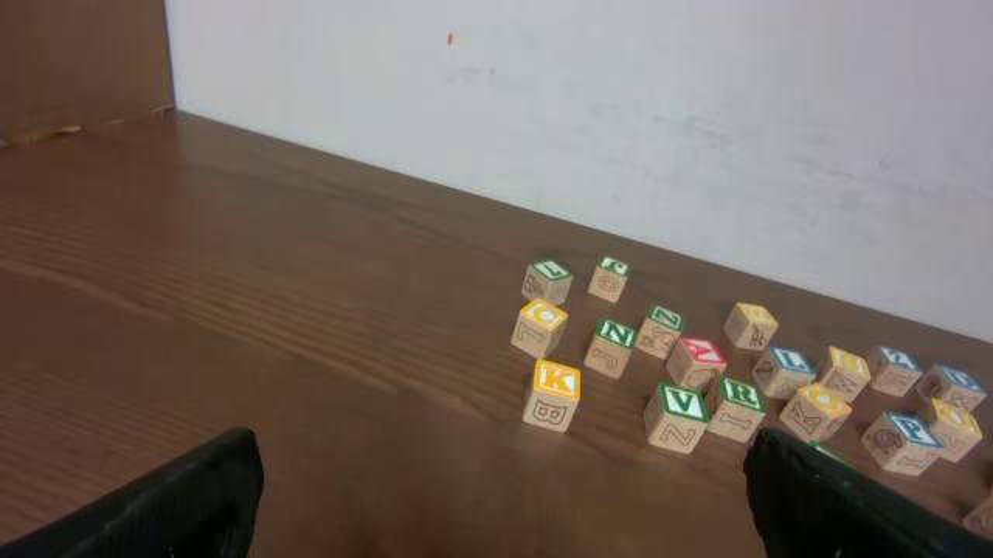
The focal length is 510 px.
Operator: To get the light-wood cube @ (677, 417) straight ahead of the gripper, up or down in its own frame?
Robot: Shift down.
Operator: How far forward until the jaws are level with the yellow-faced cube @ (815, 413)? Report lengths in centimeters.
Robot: 21.2 centimeters in the pointing direction.
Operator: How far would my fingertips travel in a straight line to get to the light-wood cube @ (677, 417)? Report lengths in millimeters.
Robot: 257 millimeters away.
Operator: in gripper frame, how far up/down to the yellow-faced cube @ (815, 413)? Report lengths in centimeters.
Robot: Move 17.3 centimeters down.
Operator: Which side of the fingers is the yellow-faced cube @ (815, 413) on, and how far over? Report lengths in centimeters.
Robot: Best guess: 22.8 centimeters to the right.
